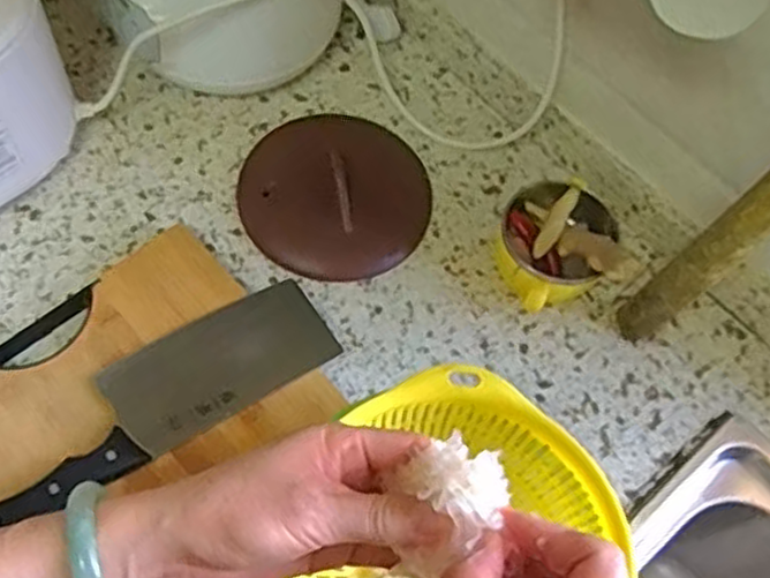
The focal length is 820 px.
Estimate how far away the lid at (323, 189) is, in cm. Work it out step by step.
Opposite edges: (236, 198), (432, 198)
Actual span: about 17.3 cm
Span in pixels = 432 - 236 = 196 px
Depth = focal length * actual span / span in pixels = 820 * 17.3 / 196 = 72.4 cm
